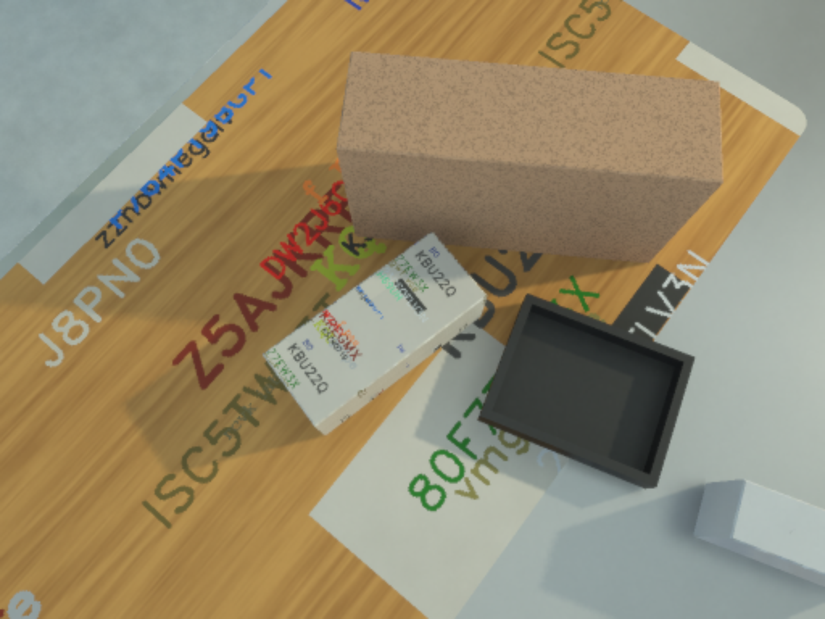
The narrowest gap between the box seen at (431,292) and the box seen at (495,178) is 0.8 centimetres.
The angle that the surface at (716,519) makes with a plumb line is 0°.
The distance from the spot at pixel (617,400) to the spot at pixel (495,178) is 12.9 centimetres.
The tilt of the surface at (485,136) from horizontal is 0°.
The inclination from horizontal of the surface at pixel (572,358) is 0°.
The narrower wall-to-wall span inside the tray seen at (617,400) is 5.7 centimetres.
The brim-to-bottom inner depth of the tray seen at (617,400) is 1.2 centimetres.
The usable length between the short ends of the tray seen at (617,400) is 7.7 centimetres.
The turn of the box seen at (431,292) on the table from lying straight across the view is 38°.
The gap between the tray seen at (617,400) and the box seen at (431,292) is 1.7 centimetres.
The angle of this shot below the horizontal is 73°.
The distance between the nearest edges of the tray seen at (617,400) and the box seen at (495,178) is 2.8 centimetres.
